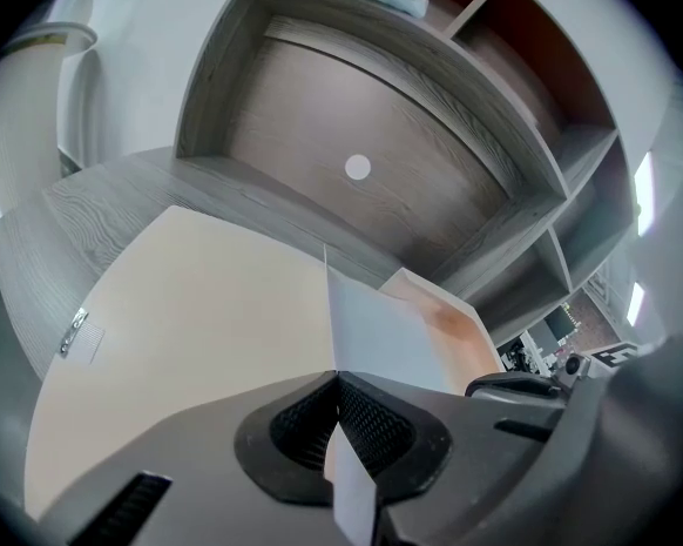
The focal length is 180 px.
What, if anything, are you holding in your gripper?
I'm holding a thin white sheet between my black fingertips.
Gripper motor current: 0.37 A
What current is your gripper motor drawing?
My gripper motor is drawing 0.37 A.
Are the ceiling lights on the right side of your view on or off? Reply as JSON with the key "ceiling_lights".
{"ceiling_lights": "on"}
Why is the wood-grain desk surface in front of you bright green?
It's grey, not green.
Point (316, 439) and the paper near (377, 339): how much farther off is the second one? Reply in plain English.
12.1 centimeters farther.
